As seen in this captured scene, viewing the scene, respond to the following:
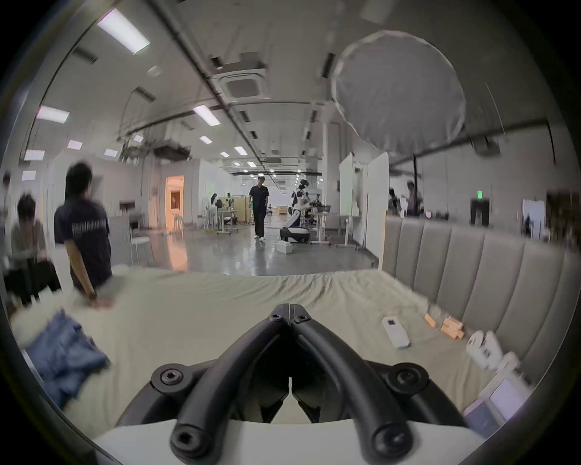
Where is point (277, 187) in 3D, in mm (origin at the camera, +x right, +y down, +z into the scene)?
(-532, -1876, 6921)

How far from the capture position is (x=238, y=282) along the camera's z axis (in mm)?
850

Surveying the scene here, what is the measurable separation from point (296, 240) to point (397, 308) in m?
3.485

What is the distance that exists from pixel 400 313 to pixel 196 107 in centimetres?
512.8

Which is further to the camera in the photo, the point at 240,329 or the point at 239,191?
the point at 239,191

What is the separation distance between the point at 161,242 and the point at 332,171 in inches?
232.94

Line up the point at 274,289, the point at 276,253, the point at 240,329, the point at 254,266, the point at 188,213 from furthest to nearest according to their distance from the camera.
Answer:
the point at 188,213 → the point at 276,253 → the point at 254,266 → the point at 274,289 → the point at 240,329

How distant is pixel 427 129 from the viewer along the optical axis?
68.6 centimetres

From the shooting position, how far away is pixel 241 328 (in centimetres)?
49.9

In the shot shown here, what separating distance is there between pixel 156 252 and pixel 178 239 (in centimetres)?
129.9

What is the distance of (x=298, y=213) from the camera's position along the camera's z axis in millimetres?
4033

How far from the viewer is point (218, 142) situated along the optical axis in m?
6.509

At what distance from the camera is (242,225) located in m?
6.701

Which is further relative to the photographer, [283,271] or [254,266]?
[254,266]

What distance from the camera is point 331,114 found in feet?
12.608

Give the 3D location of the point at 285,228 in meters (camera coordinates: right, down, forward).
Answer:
(-0.126, -0.094, 4.083)

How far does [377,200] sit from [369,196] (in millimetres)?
431

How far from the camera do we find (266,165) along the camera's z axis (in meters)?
7.175

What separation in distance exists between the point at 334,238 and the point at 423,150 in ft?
13.108

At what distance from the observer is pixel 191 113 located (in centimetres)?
375.4

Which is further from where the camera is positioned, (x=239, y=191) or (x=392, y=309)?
(x=239, y=191)

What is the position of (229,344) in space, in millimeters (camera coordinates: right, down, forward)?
(-180, 328, 414)

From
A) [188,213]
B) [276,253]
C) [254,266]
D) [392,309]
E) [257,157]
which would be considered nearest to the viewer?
[392,309]
